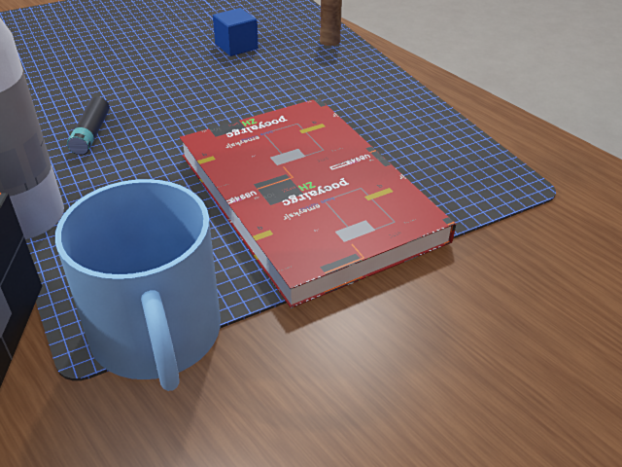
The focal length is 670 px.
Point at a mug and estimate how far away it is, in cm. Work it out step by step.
Pixel: (136, 244)
Edges: (126, 181), (149, 379)
Size in the image = √((149 − 126)² + (379 − 181)²) = 199 px
Physical size ≈ 11.7 cm
Distance from the camera = focal length × physical size / size in the image = 670 × 11.7 / 199 = 39.4 cm
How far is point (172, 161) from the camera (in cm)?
55.7
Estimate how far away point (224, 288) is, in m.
0.449
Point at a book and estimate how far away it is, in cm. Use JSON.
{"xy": [313, 199], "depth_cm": 49.1}
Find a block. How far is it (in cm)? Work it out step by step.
Pixel: (235, 31)
Edges: (234, 10), (237, 54)
Size in the image = √((237 − 234)² + (54 − 10)²) = 44 px
Physical size ≈ 4.5 cm
Distance from the camera = focal length × physical size / size in the image = 670 × 4.5 / 44 = 68.5 cm
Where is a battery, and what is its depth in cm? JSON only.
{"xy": [88, 125], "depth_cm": 56.4}
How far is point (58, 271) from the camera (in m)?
0.458
